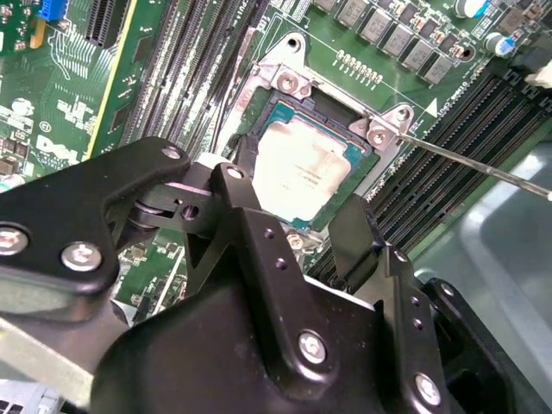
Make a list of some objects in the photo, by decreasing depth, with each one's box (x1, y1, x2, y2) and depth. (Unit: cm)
black expansion slot: [307, 58, 552, 290]; 14.6 cm
green motherboard: [0, 0, 552, 317]; 14.3 cm
cylindrical capacitor: [484, 32, 515, 58]; 12.7 cm
black expansion slot: [85, 0, 129, 48]; 12.5 cm

